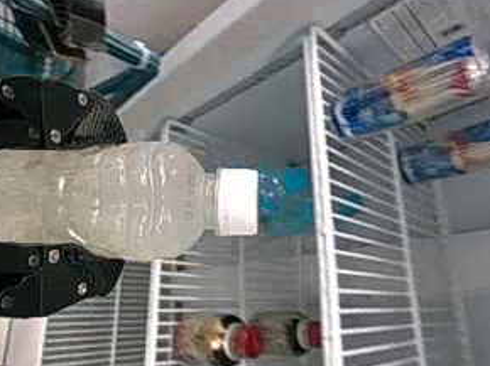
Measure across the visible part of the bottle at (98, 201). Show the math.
Physical size ≈ 4.3 cm
Edges: (98, 149), (98, 253)
Apparent size = 253 - 149 = 104 px
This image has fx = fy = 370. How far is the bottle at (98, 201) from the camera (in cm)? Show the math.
Distance = focal length · physical size / apparent size = 370 · 4.3 / 104 = 15.3 cm
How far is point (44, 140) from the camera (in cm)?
13.6
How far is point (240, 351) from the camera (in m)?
0.428
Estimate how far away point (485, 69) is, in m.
0.293
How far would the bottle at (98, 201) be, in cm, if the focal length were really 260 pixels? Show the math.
Distance = focal length · physical size / apparent size = 260 · 4.3 / 104 = 10.8 cm
